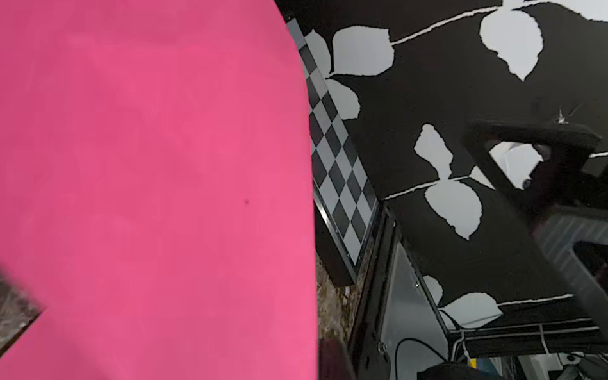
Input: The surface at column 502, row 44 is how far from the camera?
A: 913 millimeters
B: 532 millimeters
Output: B
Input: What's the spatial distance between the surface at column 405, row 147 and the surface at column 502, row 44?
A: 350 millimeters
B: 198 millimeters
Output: B
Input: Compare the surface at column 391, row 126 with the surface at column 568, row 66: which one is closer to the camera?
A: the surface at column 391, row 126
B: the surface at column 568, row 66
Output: B
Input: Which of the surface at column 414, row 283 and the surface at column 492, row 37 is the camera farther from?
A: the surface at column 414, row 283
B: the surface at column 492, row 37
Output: A
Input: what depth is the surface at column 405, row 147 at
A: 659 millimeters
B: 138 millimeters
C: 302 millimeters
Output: A
